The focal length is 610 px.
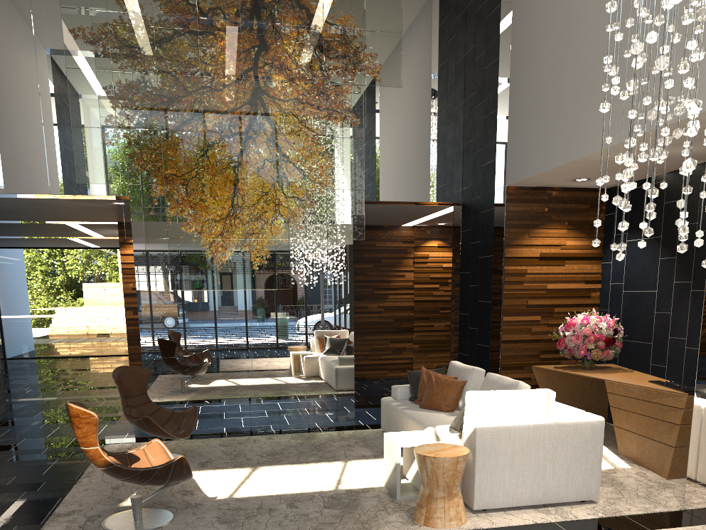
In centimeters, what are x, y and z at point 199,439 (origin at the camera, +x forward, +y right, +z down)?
(665, -173, 192)

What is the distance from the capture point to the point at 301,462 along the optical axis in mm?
5633

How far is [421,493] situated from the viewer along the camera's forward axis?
13.4 feet

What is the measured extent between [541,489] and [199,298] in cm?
520

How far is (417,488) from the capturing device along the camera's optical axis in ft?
15.4

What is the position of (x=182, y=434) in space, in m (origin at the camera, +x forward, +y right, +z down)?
(5.63, -1.63, 1.57)

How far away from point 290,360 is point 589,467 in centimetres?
470

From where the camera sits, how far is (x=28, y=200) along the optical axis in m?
8.25

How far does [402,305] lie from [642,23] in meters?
6.95

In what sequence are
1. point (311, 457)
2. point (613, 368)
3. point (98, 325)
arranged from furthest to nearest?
point (98, 325)
point (613, 368)
point (311, 457)

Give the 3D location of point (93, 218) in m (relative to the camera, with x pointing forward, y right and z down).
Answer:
(10.20, -4.12, -0.70)

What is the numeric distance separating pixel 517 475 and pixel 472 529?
0.58 m

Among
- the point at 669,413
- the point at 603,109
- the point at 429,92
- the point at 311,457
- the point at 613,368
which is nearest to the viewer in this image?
the point at 603,109

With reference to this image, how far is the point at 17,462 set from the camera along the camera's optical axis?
5775 mm

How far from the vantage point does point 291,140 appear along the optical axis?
7471 mm

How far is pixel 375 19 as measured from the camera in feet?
25.4

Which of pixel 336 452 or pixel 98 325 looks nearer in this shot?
pixel 336 452

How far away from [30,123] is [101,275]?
929 centimetres

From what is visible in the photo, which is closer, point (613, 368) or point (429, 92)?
point (613, 368)

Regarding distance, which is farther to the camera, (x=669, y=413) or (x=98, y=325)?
(x=98, y=325)

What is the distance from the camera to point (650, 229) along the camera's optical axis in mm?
2412

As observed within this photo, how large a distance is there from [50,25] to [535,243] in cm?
613

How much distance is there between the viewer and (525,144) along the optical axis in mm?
7093
